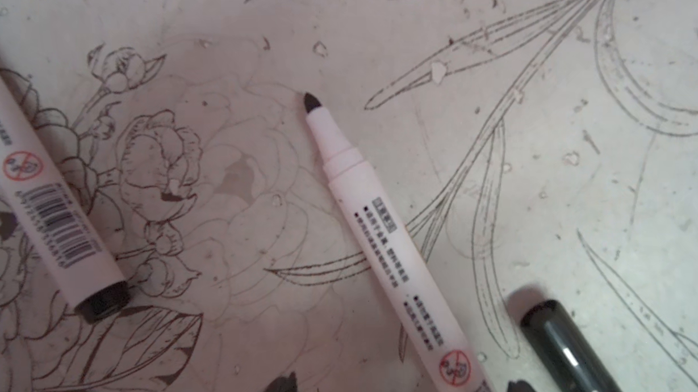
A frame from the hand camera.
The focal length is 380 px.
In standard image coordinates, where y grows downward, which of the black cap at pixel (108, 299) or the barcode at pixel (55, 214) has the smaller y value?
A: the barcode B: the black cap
A

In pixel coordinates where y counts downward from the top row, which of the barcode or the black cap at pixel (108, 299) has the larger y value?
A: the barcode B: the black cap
B

